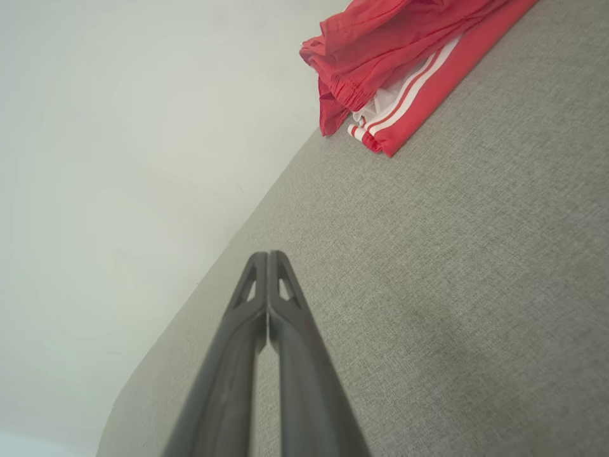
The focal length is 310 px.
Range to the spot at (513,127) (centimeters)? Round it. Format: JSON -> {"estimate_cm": 21}
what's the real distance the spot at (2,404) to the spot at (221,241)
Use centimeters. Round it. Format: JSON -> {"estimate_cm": 77}
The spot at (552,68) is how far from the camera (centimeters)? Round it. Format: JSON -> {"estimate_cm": 21}
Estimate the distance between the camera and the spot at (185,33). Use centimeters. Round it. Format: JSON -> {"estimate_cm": 52}
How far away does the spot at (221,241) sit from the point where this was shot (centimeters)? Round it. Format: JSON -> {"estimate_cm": 67}
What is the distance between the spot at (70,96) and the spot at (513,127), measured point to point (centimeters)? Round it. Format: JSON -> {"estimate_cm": 63}
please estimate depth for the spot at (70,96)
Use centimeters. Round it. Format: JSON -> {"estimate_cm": 51}
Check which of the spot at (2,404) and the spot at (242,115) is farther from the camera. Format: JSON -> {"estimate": "spot at (2,404)"}
